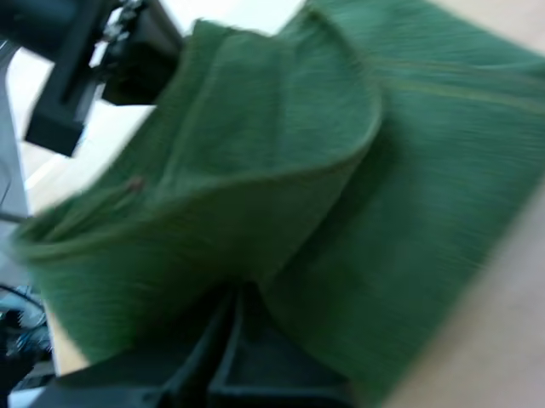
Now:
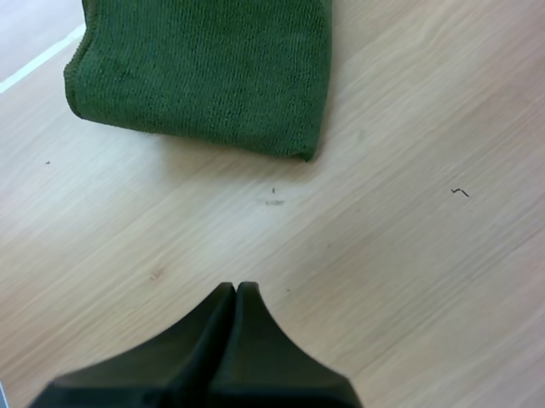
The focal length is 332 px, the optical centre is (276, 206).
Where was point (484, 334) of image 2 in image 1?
out of view
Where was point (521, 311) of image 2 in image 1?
out of view
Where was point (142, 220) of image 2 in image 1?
hidden
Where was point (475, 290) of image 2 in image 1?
out of view
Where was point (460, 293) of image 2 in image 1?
out of view
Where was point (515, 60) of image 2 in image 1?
out of view
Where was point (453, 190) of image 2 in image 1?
out of view
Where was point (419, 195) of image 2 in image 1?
out of view
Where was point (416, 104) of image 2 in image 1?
out of view
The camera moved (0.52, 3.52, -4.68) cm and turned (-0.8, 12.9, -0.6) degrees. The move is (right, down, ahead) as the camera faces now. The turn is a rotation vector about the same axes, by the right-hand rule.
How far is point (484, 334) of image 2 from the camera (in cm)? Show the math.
Match in image 1: out of view, so can't triangulate
Depth by eye ≈ 17.0 cm
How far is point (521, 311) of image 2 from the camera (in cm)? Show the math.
Match in image 1: out of view, so can't triangulate
Depth by eye ≈ 17.0 cm
